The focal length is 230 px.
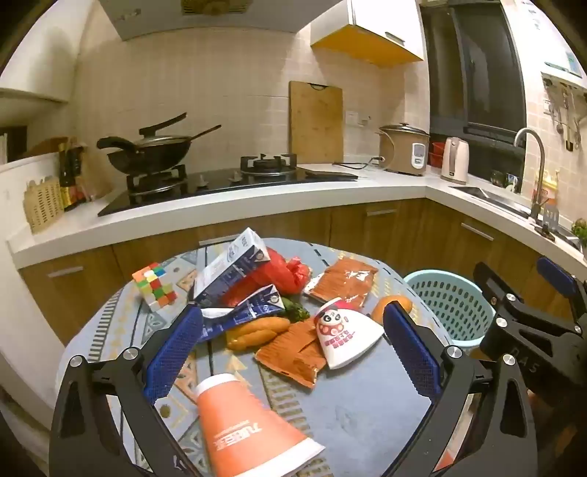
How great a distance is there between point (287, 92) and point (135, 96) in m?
0.743

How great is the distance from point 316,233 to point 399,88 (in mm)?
1133

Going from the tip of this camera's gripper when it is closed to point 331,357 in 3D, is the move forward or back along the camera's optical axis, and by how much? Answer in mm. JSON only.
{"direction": "forward", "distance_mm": 101}

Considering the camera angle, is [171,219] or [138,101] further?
[138,101]

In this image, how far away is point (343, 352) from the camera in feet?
0.760

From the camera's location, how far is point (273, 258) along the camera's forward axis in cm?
33.3

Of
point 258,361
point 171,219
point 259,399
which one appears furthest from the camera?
point 171,219

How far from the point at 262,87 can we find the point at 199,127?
359 mm

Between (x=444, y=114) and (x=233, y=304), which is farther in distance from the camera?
(x=444, y=114)

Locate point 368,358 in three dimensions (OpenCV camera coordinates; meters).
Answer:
(0.095, 0.147, 0.250)

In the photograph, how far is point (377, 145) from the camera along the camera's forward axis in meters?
1.277

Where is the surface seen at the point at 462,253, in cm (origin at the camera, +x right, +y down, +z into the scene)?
(62.7, 3.8, 66.6)

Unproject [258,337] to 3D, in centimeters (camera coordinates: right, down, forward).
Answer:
(-4.2, 11.6, 25.9)

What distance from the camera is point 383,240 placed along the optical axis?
79.0cm

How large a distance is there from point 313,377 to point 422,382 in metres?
0.181

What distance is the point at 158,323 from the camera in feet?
0.972

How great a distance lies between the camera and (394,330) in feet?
0.301

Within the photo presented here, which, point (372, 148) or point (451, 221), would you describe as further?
point (372, 148)

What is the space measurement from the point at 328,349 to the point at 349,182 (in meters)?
0.547

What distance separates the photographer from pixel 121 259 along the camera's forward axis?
1.421 feet

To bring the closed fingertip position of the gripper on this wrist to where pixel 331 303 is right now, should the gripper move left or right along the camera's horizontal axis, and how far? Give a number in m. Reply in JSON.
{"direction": "right", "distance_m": 0.047}

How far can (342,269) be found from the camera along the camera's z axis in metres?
0.363

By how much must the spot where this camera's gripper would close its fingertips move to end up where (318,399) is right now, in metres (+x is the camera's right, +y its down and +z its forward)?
(0.028, 0.138, 0.075)

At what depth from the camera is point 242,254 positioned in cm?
30.4

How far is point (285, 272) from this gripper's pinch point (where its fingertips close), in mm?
193

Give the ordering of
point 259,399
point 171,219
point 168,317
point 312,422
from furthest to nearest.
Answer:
point 171,219, point 168,317, point 259,399, point 312,422

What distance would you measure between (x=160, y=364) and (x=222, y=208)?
46.0 centimetres
